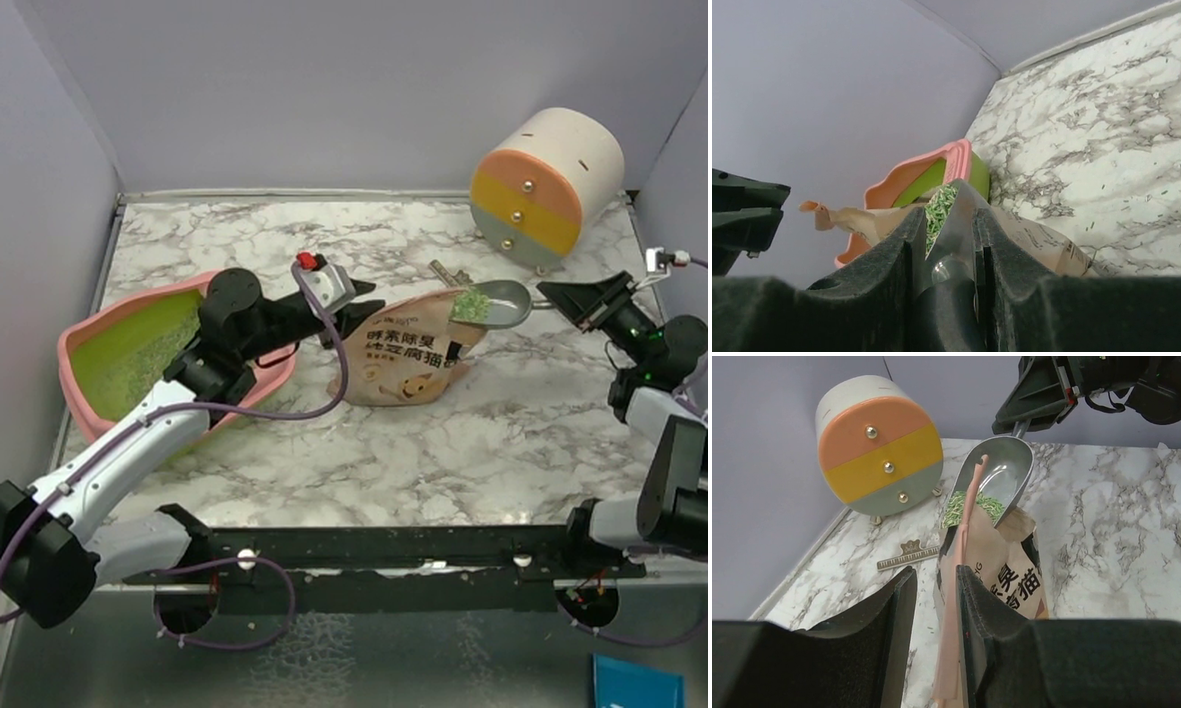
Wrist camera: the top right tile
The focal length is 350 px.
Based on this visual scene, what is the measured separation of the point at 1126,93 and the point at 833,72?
0.69 m

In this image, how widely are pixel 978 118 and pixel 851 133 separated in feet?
1.11

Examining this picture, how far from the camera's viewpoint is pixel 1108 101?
506 millimetres

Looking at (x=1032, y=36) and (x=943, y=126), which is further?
(x=943, y=126)

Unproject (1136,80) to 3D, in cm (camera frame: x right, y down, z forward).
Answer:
(26.7, -13.4, 47.7)

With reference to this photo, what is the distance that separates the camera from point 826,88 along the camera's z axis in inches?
34.90

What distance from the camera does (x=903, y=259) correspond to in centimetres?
9.4

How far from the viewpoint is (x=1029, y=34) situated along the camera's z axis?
795 mm

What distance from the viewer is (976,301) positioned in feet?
0.36

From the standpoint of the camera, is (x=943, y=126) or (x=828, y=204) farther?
(x=943, y=126)

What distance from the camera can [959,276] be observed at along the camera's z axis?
120 mm

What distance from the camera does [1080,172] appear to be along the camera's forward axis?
0.48m

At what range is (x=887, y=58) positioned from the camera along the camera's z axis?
92.7cm

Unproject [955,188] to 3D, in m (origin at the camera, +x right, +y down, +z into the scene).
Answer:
(0.005, 0.006, 0.191)

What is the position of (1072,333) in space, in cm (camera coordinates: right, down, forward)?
(1.2, 1.5, 3.3)

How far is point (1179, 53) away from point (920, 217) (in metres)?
0.47

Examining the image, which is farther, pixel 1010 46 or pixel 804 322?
pixel 1010 46

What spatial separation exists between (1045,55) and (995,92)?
186mm

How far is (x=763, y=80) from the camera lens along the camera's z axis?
33.14 inches

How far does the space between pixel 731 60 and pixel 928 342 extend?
0.92 meters

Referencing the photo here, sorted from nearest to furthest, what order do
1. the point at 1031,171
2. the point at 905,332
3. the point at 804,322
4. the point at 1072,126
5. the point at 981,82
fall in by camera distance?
1. the point at 804,322
2. the point at 905,332
3. the point at 1072,126
4. the point at 1031,171
5. the point at 981,82

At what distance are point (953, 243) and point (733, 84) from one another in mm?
865

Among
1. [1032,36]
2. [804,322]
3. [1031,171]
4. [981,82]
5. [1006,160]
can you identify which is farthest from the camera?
[981,82]
